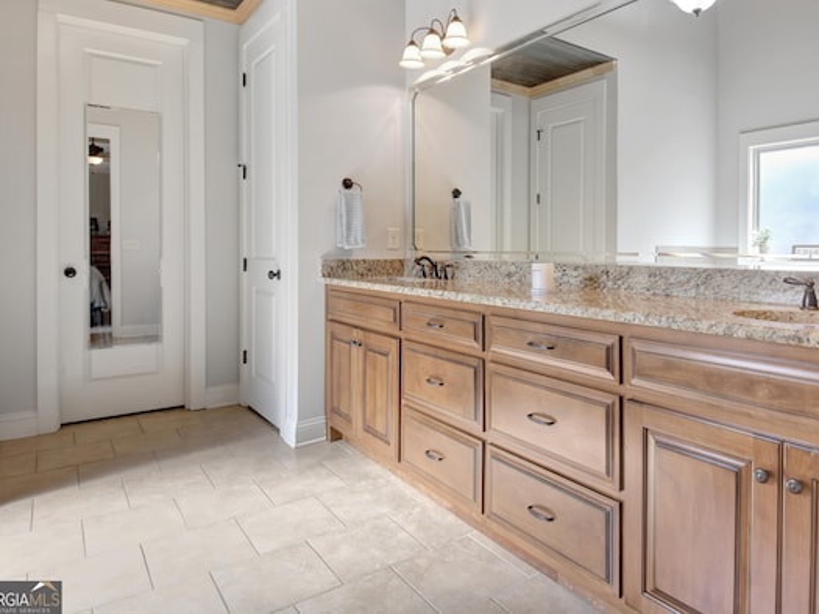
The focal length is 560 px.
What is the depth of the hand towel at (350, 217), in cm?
297.7
